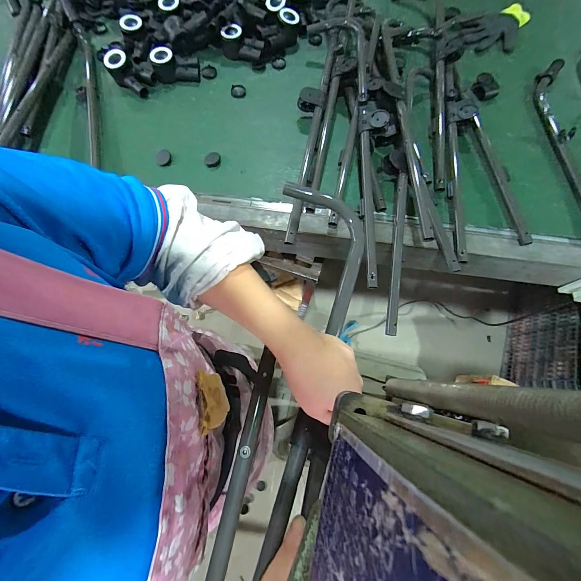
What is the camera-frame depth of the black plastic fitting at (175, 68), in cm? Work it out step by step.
Opposite edges: (151, 64), (199, 64)
True size across the line of sight ≈ 11.1 cm
Size in pixels = 199 - 151 = 48 px
Focal length ≈ 290 px
Depth = focal length × true size / size in pixels = 290 × 11.1 / 48 = 67.1 cm
